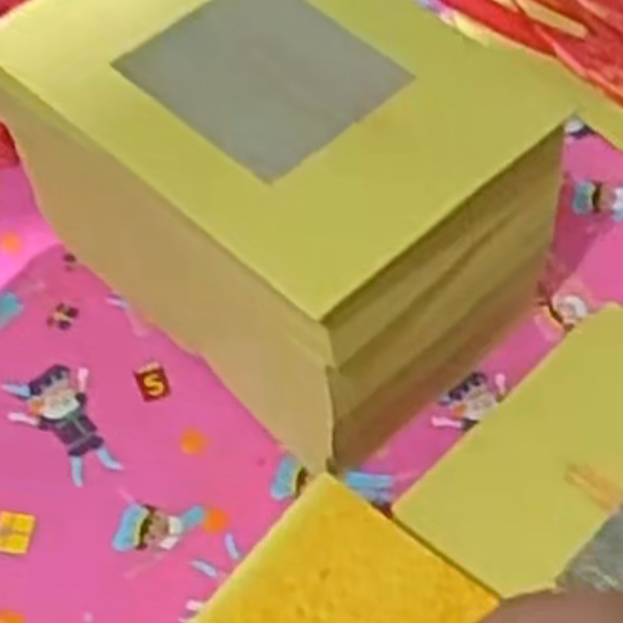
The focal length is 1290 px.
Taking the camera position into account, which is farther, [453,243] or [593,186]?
[593,186]

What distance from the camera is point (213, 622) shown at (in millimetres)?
520

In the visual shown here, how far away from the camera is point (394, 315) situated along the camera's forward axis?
21.45 inches

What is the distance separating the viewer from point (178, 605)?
24.42 inches

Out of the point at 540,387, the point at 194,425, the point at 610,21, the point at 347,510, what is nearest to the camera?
the point at 347,510

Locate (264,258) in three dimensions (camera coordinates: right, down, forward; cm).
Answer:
(-1.9, -2.1, 52.1)

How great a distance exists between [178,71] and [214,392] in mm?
184

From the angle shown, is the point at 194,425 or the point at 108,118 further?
the point at 194,425

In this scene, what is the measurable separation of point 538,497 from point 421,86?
0.627ft

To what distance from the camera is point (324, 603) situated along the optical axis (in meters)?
0.522

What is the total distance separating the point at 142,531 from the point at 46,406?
0.095m

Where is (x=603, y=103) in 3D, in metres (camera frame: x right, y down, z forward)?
(0.176, -0.125, 0.772)

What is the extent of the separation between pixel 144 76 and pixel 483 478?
0.774 feet

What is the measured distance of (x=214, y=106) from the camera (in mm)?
579

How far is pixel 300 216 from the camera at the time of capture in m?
0.533

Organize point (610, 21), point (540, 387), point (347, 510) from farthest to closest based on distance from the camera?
point (610, 21), point (540, 387), point (347, 510)

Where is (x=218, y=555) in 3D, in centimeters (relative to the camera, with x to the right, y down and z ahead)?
(-4.5, 11.9, 63.2)

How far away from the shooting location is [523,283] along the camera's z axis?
63.2 centimetres

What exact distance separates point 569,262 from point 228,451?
21.8 centimetres

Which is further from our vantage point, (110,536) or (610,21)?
(610,21)

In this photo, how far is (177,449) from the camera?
668 mm

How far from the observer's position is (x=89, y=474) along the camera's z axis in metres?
0.667

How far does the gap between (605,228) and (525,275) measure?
0.399 feet
